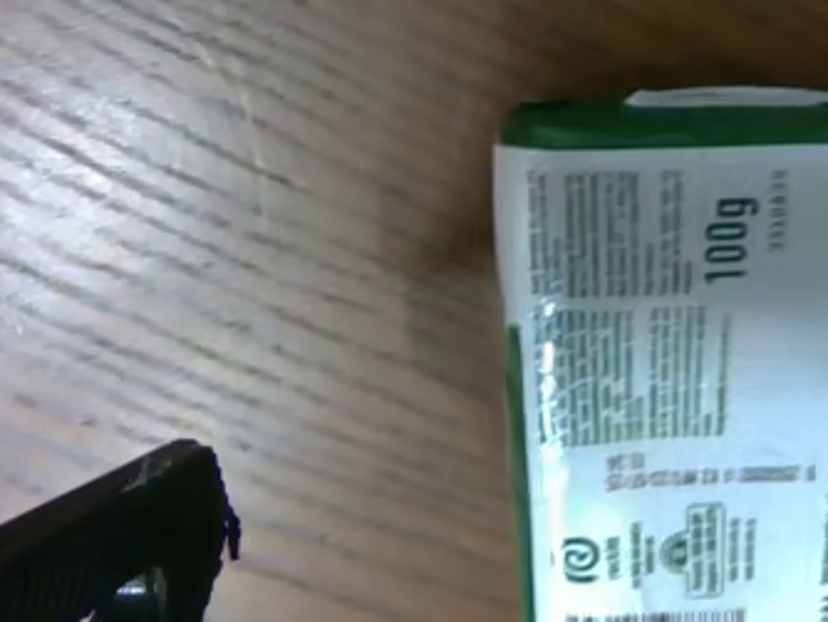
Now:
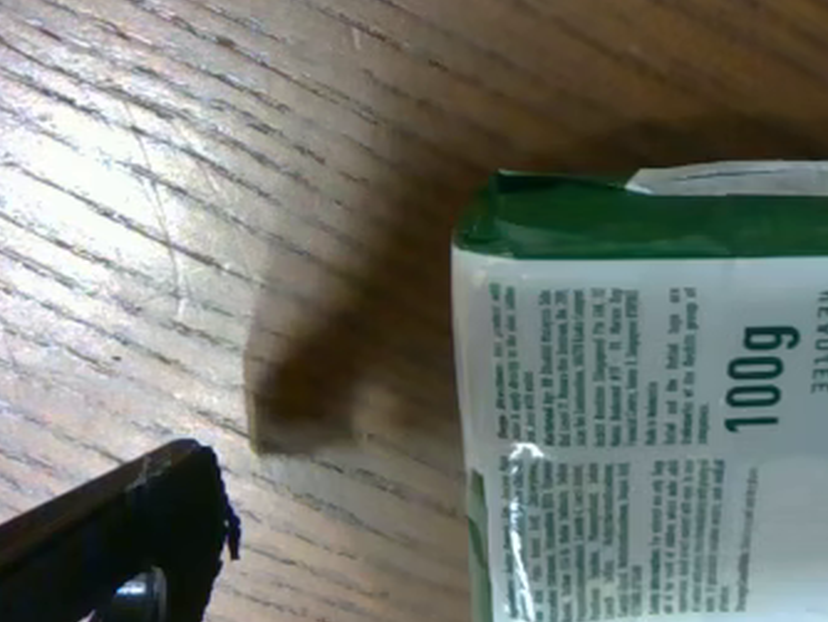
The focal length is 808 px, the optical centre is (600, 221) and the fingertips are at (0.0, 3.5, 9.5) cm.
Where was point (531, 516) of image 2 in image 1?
[558, 356]
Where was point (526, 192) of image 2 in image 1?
[550, 108]
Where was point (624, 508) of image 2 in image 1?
[629, 349]
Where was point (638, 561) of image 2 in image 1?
[640, 393]
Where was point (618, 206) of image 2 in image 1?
[623, 113]
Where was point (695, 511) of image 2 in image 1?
[683, 350]
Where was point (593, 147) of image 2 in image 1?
[598, 81]
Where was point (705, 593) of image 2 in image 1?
[692, 420]
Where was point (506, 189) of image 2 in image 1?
[534, 107]
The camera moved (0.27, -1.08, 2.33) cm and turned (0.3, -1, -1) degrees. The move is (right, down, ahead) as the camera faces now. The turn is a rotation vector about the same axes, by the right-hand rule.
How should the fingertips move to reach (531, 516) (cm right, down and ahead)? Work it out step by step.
Match in image 1: (558, 356)
Lens distortion: small
Corrected for the turn = (558, 356) rotated by (-0.3, 1, 1) degrees = (570, 360)
Shift in y = 360 − 516 = -156 px
Pixels from centre = 360 − 221 = 139 px
Depth = (focal length × move down − pixels from centre × move ahead) ÷ shift = (808 × (-1.08) − 139 × 2.33) ÷ (-156) = (-872.64 − 323.87) ÷ (-156) = -1196.51 ÷ (-156) = 7.7 cm
Right of the camera = (x − centre x) × depth ÷ focal length = (531 − 600) × 7.7 ÷ 808 = -0.7 cm
Down from the camera = (y − centre y) × depth ÷ focal length = (516 − 221) × 7.7 ÷ 808 = 2.8 cm
From the fingertips = (right, down, depth) − fingertips = (-0.7, 2.8, 7.7) − (0.0, 3.5, 9.5) = (-0.7, -0.7, -1.8) cm
Between the fingers? maybe
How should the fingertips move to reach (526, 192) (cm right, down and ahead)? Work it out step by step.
Match in image 1: (550, 108)
Lens distortion: small
Corrected for the turn = (550, 108) rotated by (-0.3, 1, 1) degrees = (566, 112)
Shift in y = 112 − 192 = -80 px
Pixels from centre = 112 − 221 = -109 px
Depth = (focal length × move down − pixels from centre × move ahead) ÷ shift = (808 × (-1.08) − (-109) × 2.33) ÷ (-80) = (-872.64 − (-253.97)) ÷ (-80) = -618.67 ÷ (-80) = 7.7 cm
Right of the camera = (x − centre x) × depth ÷ focal length = (526 − 600) × 7.7 ÷ 808 = -0.7 cm
Down from the camera = (y − centre y) × depth ÷ focal length = (192 − 221) × 7.7 ÷ 808 = -0.3 cm
From the fingertips = (right, down, depth) − fingertips = (-0.7, -0.3, 7.7) − (0.0, 3.5, 9.5) = (-0.7, -3.8, -1.8) cm
Between the fingers? no
